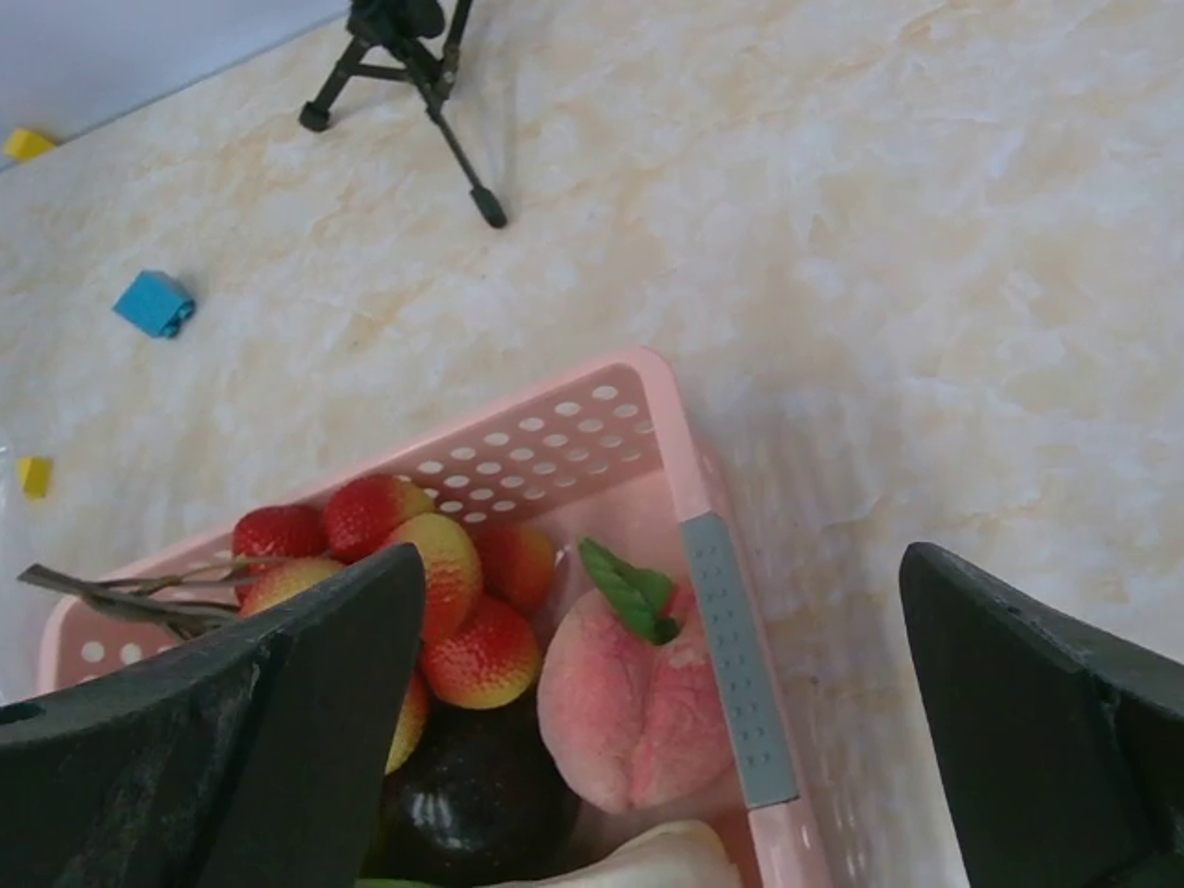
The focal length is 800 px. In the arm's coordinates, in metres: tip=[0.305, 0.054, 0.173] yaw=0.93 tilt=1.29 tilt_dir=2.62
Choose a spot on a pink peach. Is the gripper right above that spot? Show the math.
Pink peach: pixel (635, 739)
Where the gripper would land: (845, 667)
Gap right in the picture ≈ -0.050 m
Gap up in the picture ≈ -0.026 m
Picture right, in the arm's axes = (cos(yaw), sin(yaw)) = (cos(0.93), sin(0.93)) = (0.598, 0.802)
Picture up, in the arm's axes = (-sin(yaw), cos(yaw)) = (-0.802, 0.598)
Move = gap right × picture right + gap up × picture up = -0.050 × (0.598, 0.802) + (-0.026) × (-0.802, 0.598) = (-0.009, -0.056) m
Target = tip + move = (0.305, 0.054) + (-0.009, -0.056) = (0.296, -0.002) m
Length of the move = √((-0.009)² + (-0.056)²) = 0.057 m
Lined up (within 0.02 m)? 0.057 ≥ 0.02, so no
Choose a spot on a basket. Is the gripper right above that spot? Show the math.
Basket: pixel (581, 461)
Where the gripper would land: (845, 667)
Gap right in the picture ≈ -0.087 m
Gap up in the picture ≈ 0.077 m
Picture right, in the arm's axes = (cos(yaw), sin(yaw)) = (cos(0.93), sin(0.93)) = (0.598, 0.802)
Picture up, in the arm's axes = (-sin(yaw), cos(yaw)) = (-0.802, 0.598)
Move = gap right × picture right + gap up × picture up = -0.087 × (0.598, 0.802) + 0.077 × (-0.802, 0.598) = (-0.114, -0.024) m
Target = tip + move = (0.305, 0.054) + (-0.114, -0.024) = (0.191, 0.030) m
Length of the move = √((-0.114)² + (-0.024)²) = 0.116 m
Lined up (within 0.02 m)? 0.116 ≥ 0.02, so no
